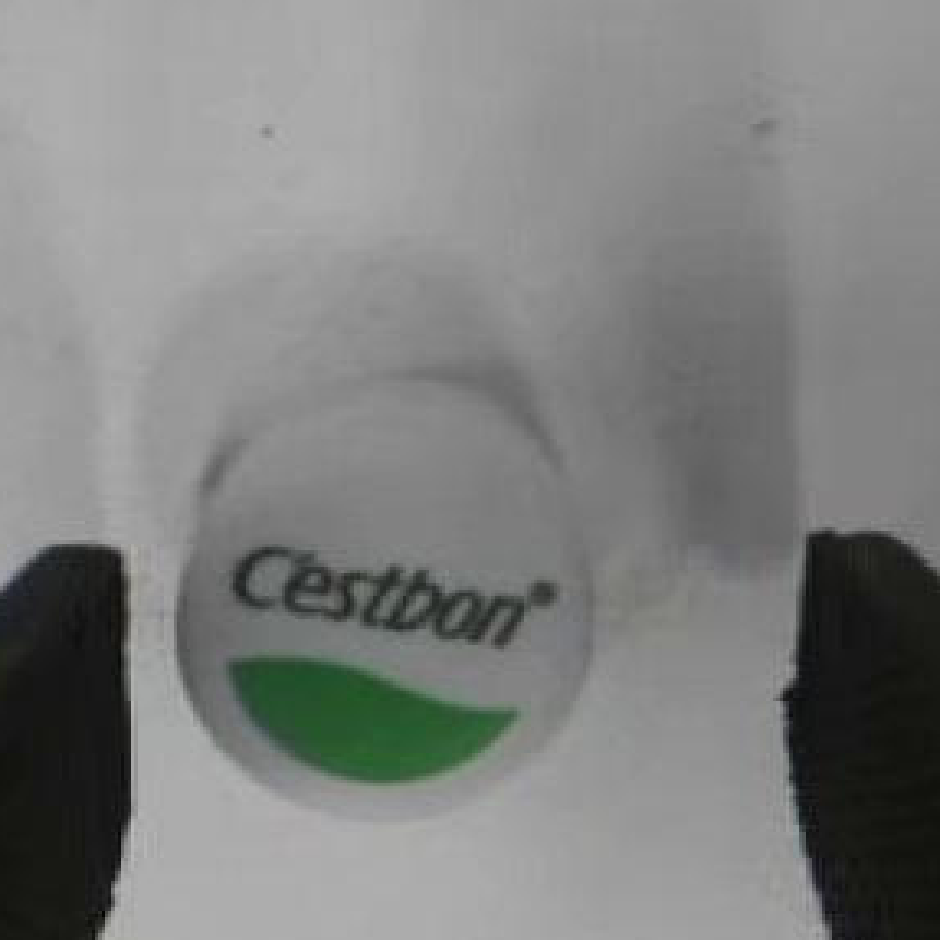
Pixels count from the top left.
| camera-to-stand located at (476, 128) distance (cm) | no stand in view |
